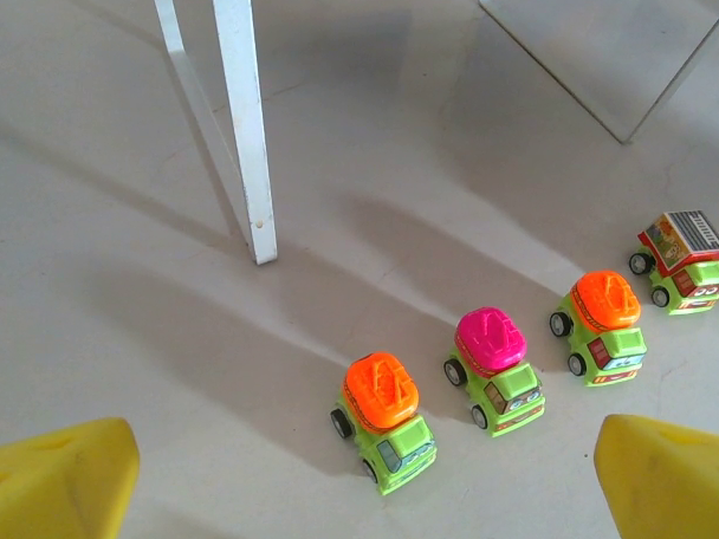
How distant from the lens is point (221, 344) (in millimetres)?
224

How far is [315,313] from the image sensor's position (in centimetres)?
23.8

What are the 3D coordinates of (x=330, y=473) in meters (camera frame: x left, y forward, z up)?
(0.012, 0.198, -0.087)

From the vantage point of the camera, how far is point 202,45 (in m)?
0.351

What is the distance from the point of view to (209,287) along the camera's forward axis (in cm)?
24.0

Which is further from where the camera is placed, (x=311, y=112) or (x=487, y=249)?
(x=311, y=112)

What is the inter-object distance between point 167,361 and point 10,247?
109 mm

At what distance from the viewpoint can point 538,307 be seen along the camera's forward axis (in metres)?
0.255

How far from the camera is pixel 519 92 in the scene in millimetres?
363

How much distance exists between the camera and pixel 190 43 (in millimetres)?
351

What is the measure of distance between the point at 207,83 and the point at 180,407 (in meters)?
0.230

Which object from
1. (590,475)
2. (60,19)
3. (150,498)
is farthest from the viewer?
(60,19)

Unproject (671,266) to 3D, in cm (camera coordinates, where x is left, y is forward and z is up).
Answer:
(-17.1, 25.3, 0.2)

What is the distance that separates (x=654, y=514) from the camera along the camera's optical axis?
7.7 cm

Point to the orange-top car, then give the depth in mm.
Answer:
(383, 420), 179 mm

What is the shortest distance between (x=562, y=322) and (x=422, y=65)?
9.27 inches

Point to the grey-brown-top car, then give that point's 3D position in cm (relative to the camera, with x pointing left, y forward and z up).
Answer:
[686, 260], at (-17.3, 24.4, 0.5)

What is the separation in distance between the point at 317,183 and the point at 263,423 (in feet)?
0.482

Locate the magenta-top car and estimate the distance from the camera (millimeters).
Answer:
[496,365], 199 millimeters

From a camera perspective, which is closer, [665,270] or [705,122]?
[665,270]
